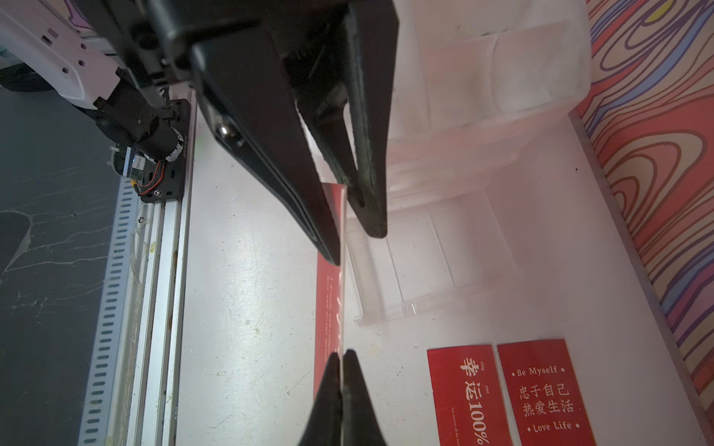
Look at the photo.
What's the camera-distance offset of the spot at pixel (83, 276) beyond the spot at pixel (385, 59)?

0.324m

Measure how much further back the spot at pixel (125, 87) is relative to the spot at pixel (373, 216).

0.229m

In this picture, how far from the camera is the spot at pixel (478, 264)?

0.397m

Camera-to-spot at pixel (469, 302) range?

0.382m

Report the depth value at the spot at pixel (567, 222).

0.411m

